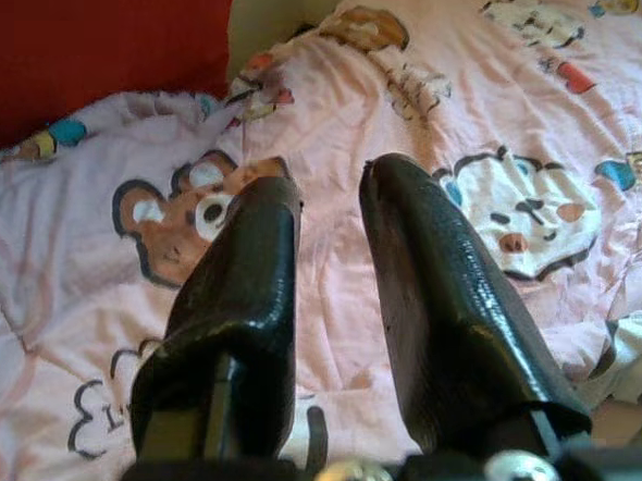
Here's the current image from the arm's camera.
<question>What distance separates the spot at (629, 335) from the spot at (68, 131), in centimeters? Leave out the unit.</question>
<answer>55.7</answer>
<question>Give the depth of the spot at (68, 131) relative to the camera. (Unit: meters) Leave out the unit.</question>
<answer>0.478</answer>
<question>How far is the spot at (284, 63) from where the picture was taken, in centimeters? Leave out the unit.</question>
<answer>69.5</answer>
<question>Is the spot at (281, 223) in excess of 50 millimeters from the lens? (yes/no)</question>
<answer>yes</answer>
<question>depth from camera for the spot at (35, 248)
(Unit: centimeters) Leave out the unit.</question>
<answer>36.6</answer>
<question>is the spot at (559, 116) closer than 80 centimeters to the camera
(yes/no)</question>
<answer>yes</answer>
